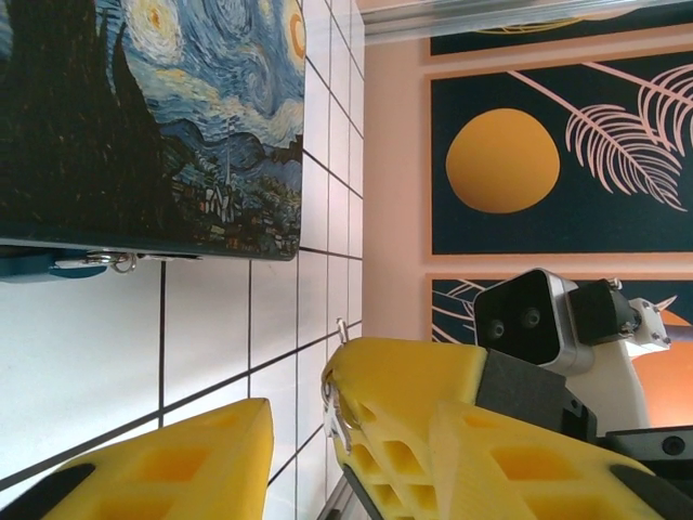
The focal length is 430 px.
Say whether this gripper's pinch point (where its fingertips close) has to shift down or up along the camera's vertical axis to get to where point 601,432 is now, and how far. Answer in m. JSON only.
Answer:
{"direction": "down", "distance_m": 0.029}

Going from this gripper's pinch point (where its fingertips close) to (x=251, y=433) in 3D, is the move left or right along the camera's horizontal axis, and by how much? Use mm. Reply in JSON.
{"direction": "left", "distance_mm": 18}

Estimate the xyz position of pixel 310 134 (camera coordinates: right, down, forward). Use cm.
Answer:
(-3.6, -13.5, 45.4)

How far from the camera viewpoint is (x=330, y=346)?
1.743ft

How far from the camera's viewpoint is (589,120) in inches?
26.85

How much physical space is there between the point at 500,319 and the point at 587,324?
3.5 cm

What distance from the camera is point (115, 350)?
0.640 ft

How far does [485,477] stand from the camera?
0.06 meters

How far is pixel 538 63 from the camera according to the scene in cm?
70.7

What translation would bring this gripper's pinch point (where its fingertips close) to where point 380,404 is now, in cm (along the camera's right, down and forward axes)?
(0.8, 0.2, 1.4)

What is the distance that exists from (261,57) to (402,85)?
0.65 meters

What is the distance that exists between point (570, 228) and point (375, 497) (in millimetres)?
671

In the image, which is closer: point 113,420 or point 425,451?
point 425,451

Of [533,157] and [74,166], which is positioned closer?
[74,166]

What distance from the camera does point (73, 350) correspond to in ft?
0.57

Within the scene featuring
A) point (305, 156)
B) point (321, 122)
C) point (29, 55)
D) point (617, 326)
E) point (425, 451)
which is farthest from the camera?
point (321, 122)

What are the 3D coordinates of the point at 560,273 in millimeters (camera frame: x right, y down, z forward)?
(345, 18, 681)

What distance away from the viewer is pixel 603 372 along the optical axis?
0.541ft

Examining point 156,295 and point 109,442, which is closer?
point 109,442

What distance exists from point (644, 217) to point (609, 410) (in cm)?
62.8

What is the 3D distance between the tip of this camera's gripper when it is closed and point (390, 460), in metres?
0.03

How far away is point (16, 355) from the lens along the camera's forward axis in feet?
0.50

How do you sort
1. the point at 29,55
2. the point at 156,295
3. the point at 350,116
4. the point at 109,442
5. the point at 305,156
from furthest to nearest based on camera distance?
the point at 350,116 → the point at 305,156 → the point at 156,295 → the point at 109,442 → the point at 29,55

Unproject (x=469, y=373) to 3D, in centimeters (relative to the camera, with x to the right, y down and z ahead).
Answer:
(3.2, 2.9, 11.1)

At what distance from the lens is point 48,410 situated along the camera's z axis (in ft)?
0.53

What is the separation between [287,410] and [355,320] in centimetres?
27.4

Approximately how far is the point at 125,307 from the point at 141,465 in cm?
15.3
